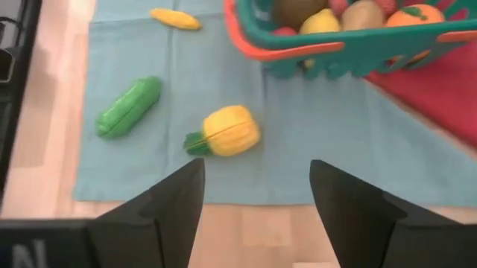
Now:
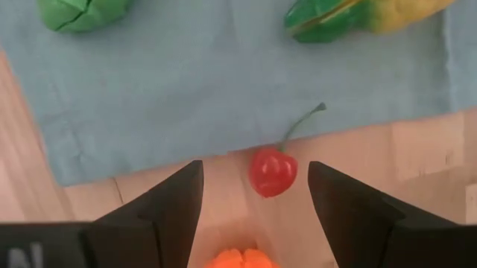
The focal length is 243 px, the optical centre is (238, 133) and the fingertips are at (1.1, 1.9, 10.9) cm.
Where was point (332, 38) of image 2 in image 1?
[201, 154]
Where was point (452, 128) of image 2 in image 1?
[281, 219]
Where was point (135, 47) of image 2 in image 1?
[126, 147]
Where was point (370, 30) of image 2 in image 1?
[216, 154]
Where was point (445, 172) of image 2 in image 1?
[276, 248]
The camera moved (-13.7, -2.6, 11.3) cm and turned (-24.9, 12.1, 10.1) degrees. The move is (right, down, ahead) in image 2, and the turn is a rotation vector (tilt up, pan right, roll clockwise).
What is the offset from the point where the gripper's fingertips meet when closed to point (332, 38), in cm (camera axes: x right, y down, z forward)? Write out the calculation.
Same point in image 1: (201, 154)
Lens distortion: small
Corrected for the turn = (201, 154) rotated by (24.9, -12.1, -10.1) degrees = (136, 55)
Shift in x = 136 − 332 = -196 px
Pixels from centre = 136 − 238 = -102 px
Depth = (focal length × move right − pixels from centre × move ahead) / shift = (243 × (-13.7) − (-102) × 11.3) / (-196) = (-3329.1 − (-1152.6)) / (-196) = -2176.5 / (-196) = 11.1 cm
Right of the camera = (x − centre x) × depth / focal length = (332 − 238) × 11.1 / 243 = 4.3 cm
Down from the camera = (y − centre y) × depth / focal length = (38 − 133) × 11.1 / 243 = -4.3 cm
From the fingertips = (right, down, depth) − fingertips = (4.3, -4.3, 11.1) − (1.1, 1.9, 10.9) = (3.2, -6.2, 0.2) cm
Between the fingers? no
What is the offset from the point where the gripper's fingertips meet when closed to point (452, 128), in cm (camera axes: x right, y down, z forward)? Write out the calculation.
Same point in image 1: (281, 219)
Lens distortion: small
Corrected for the turn = (281, 219) rotated by (24.9, -12.1, -10.1) degrees = (232, 106)
Shift in x = 232 − 452 = -220 px
Pixels from centre = 232 − 238 = -6 px
Depth = (focal length × move right − pixels from centre × move ahead) / shift = (243 × (-13.7) − (-6) × 11.3) / (-220) = (-3329.1 − (-67.8)) / (-220) = -3261.3 / (-220) = 14.8 cm
Right of the camera ≈ 13.2 cm
Down from the camera ≈ -0.3 cm
From the fingertips = (right, down, depth) − fingertips = (13.2, -0.3, 14.8) − (1.1, 1.9, 10.9) = (12.1, -2.2, 3.9) cm
Between the fingers? no
